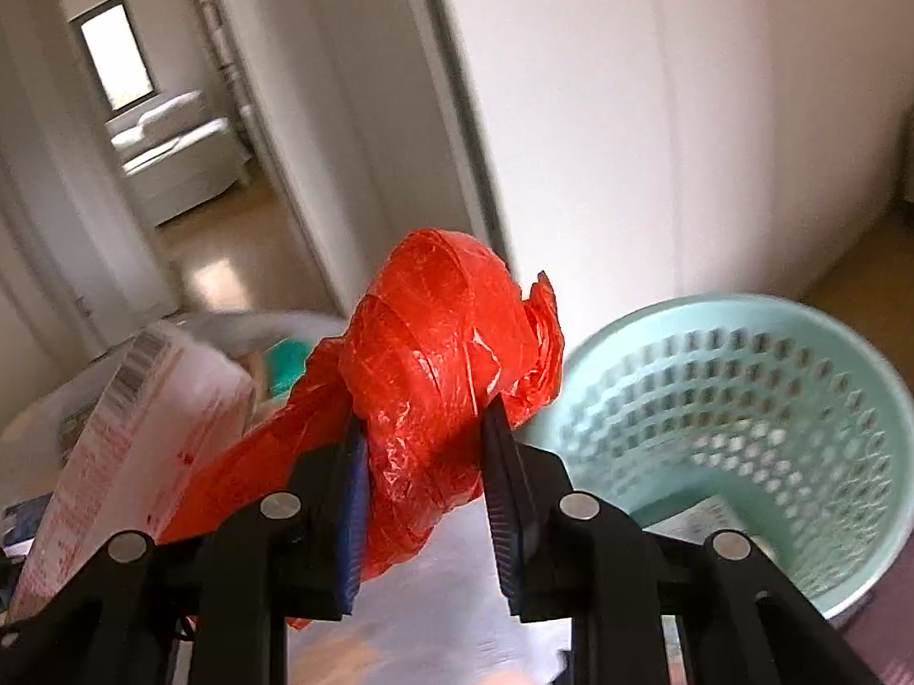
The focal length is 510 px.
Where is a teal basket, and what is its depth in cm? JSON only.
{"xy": [762, 412], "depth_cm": 36.8}
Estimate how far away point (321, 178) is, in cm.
112.1
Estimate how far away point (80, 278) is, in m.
2.02
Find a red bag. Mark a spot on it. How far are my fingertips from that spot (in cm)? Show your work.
Where the fingertips would meet: pixel (435, 427), depth ≈ 12.9 cm
Red bag: pixel (438, 363), depth ≈ 10.4 cm
Ahead = object depth - fingertip depth = 10.4 - 12.9 = -2.5 cm
Right of the fingertips ≈ 0.0 cm
Down from the fingertips ≈ -2.1 cm
Straight-line distance = √(ahead² + right² + down²) = √((-2.5)² + 0.0² + (-2.1)²) = 3.3 cm
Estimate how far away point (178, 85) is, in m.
4.29
